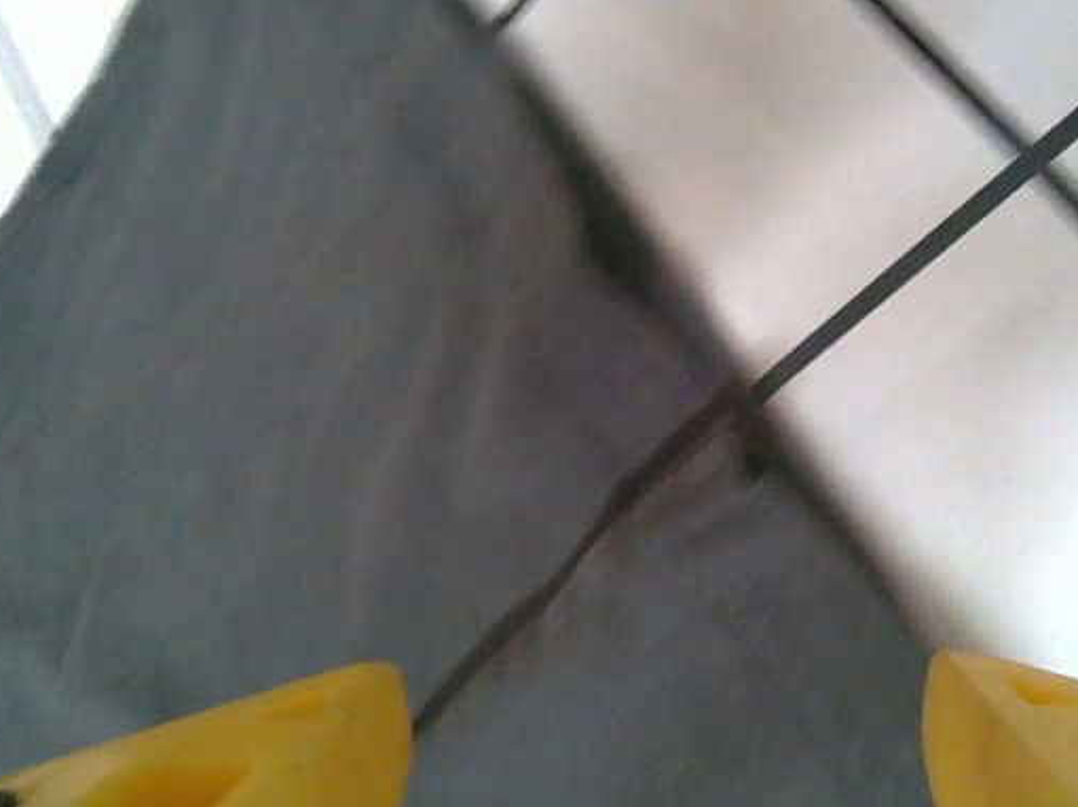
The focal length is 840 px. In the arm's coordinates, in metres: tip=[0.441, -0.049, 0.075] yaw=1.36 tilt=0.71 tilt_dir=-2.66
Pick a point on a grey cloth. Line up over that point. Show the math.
Grey cloth: pixel (313, 385)
Going straight down, the gripper lands at: (832, 604)
Error right in the image ≈ -0.131 m
Error up in the image ≈ 0.046 m
Image right, in the arm's axes = (cos(yaw), sin(yaw)) = (cos(1.36), sin(1.36)) = (0.209, 0.978)
Image up, in the arm's axes = (-sin(yaw), cos(yaw)) = (-0.978, 0.209)
Move = error right × image right + error up × image up = -0.131 × (0.209, 0.978) + 0.046 × (-0.978, 0.209) = (-0.072, -0.119) m
Target = tip + move = (0.441, -0.049) + (-0.072, -0.119) = (0.369, -0.168) m
Length of the move = √((-0.072)² + (-0.119)²) = 0.139 m
Lined up before moving (within 0.02 m)? 0.139 ≥ 0.02, so no
